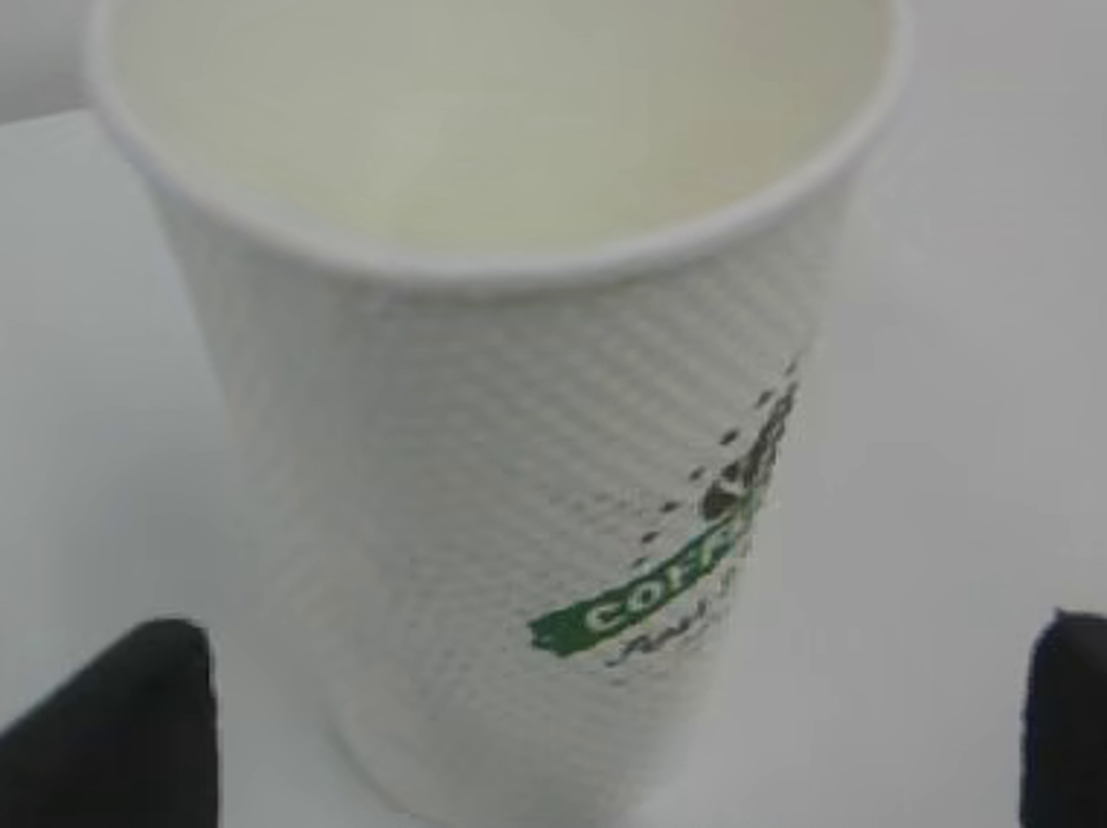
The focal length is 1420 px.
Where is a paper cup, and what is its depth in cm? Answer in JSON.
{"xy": [495, 120], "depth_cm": 20.0}
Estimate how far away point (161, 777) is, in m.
0.100
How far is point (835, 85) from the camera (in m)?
0.157
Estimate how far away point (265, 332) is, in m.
0.133
